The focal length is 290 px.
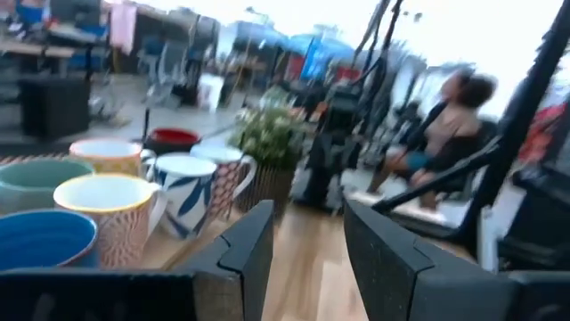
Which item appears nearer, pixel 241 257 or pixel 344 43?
pixel 241 257

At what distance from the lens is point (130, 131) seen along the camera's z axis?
11.648 ft

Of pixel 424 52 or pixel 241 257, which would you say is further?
pixel 424 52

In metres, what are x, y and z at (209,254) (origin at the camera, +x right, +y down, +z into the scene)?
(-0.018, 0.021, 0.065)

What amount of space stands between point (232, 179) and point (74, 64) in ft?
14.611

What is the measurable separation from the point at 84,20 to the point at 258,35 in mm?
2431

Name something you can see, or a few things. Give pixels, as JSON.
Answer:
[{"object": "person", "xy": [445, 116]}]

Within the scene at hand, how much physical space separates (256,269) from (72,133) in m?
3.752

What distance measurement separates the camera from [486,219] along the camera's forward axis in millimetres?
653

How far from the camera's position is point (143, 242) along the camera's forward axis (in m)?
0.320

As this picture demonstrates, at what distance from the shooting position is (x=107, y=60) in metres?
4.409

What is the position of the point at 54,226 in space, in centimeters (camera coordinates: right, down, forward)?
(-20.4, 5.6, 25.1)

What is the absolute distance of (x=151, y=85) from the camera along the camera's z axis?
4983mm

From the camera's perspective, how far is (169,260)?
37.5 cm

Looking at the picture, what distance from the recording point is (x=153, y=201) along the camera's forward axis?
326 millimetres

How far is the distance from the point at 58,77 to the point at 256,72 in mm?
2684

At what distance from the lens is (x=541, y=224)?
79.8 centimetres

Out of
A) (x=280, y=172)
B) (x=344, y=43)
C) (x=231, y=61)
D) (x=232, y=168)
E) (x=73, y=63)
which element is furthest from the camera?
(x=231, y=61)
